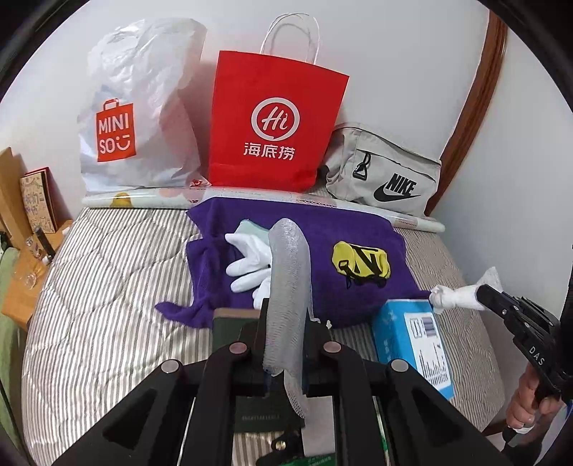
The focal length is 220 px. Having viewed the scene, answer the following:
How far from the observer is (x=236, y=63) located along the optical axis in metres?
0.249

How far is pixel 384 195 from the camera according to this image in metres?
0.452

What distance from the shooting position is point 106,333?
193 millimetres

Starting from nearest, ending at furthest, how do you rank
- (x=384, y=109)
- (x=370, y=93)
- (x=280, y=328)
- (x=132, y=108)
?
(x=280, y=328), (x=132, y=108), (x=370, y=93), (x=384, y=109)

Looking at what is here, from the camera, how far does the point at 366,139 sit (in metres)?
0.406

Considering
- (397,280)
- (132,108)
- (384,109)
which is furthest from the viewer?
(384,109)

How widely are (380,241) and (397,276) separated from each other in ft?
0.267

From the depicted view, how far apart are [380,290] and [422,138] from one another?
524mm

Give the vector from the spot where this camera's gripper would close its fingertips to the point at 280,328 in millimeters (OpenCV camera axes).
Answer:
(-1, -1, -42)

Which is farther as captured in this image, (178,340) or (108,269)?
(108,269)

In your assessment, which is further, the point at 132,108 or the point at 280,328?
the point at 132,108

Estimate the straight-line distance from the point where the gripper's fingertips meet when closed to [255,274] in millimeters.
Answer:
137

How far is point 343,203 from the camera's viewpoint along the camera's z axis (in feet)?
1.398

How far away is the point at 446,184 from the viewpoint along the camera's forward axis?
1.942ft

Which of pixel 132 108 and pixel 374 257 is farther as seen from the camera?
pixel 374 257

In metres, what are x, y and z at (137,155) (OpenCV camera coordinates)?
(-0.230, -0.148, 0.270)

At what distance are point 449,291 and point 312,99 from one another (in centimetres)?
35.6

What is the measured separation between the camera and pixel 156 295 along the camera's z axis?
0.821ft

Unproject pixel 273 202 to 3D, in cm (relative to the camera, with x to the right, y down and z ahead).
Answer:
(-1.6, -7.8, 37.1)

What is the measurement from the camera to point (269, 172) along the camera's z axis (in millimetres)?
421

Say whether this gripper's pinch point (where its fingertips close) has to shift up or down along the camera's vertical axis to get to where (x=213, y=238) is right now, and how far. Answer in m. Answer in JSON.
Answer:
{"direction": "up", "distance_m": 0.049}

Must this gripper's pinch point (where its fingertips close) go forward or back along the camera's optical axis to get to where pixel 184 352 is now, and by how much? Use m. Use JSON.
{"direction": "forward", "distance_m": 0.084}

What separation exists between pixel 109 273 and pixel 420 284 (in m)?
0.551

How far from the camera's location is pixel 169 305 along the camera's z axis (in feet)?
0.717

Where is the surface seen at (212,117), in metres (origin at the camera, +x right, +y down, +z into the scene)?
(-0.121, -0.227, 0.317)

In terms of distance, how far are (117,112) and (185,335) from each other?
338 millimetres

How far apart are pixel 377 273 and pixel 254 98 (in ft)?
1.170
